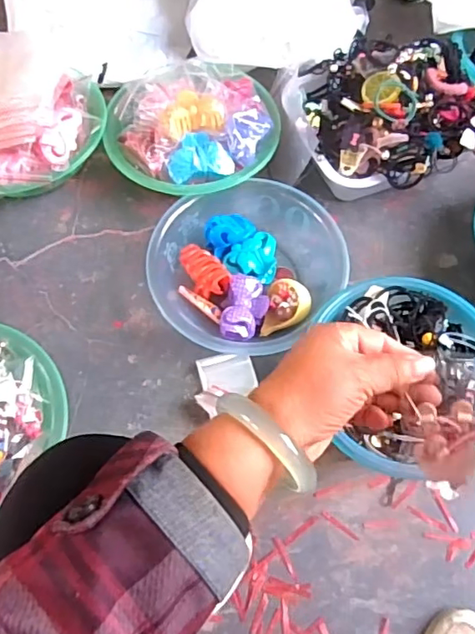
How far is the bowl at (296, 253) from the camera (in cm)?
70.3
